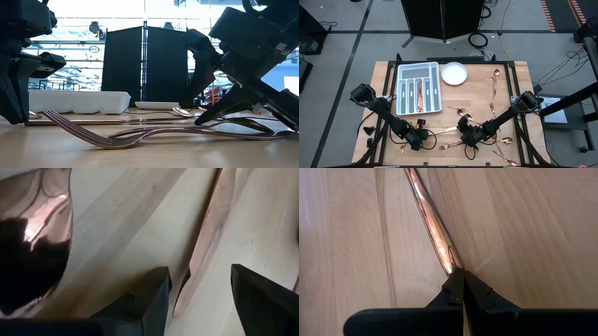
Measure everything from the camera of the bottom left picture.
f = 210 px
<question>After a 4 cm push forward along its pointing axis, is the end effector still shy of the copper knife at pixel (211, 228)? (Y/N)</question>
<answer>N</answer>
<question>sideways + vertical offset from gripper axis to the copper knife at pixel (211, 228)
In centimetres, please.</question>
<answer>Right by 0.9 cm and up by 1.6 cm</answer>
